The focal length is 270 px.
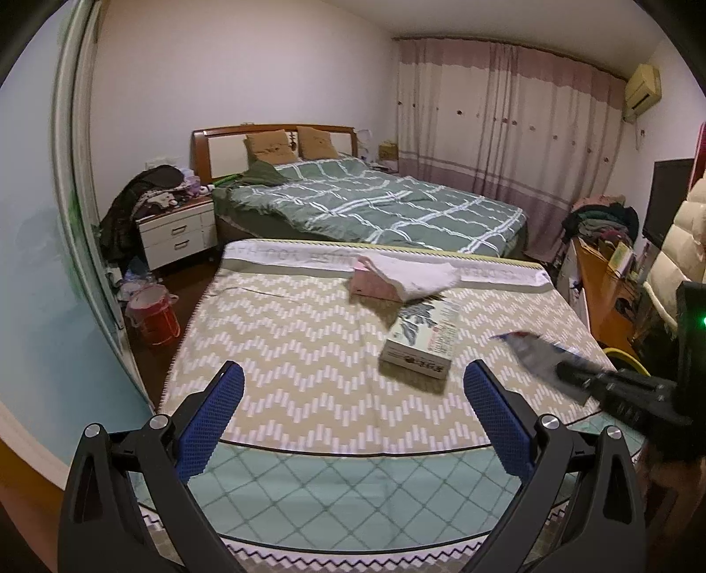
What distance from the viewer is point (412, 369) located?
0.270 meters

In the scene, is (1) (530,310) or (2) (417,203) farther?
(2) (417,203)

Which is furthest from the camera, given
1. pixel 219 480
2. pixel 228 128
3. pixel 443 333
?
pixel 228 128

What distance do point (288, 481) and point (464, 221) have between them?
1465mm

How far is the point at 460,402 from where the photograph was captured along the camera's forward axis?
24.0cm

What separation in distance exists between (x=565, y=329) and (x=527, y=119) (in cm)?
299.4

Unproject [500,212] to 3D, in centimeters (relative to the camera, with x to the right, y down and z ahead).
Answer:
(107.0, -55.8, 167.1)

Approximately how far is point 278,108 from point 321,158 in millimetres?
679

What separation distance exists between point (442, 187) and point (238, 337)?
7.562 feet

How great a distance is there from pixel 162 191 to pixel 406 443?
1.941m

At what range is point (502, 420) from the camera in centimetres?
7.3

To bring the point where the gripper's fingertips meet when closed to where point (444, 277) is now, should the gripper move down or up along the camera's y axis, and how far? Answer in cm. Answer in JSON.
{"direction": "up", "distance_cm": 5.4}

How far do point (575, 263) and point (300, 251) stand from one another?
1.782m

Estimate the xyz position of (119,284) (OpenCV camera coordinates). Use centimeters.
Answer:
(-152.6, -3.8, 130.9)

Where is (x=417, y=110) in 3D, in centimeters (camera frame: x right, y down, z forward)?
(85.4, -230.6, 283.8)

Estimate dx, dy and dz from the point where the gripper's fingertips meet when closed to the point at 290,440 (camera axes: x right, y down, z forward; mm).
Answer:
(-50, 89, 66)

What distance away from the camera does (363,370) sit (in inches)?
10.61

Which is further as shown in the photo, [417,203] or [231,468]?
[417,203]

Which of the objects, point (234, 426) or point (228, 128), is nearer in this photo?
point (234, 426)

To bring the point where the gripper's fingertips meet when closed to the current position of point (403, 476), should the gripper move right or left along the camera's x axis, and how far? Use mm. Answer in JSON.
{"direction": "right", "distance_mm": 42}

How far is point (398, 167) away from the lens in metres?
3.317

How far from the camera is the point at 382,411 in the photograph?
228mm

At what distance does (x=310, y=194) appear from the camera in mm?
1546

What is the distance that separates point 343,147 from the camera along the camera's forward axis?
2789 millimetres

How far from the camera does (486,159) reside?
256.5 centimetres

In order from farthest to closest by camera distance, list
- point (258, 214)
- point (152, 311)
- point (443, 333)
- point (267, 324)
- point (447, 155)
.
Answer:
1. point (447, 155)
2. point (258, 214)
3. point (152, 311)
4. point (267, 324)
5. point (443, 333)

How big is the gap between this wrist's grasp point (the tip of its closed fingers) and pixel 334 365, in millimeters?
150
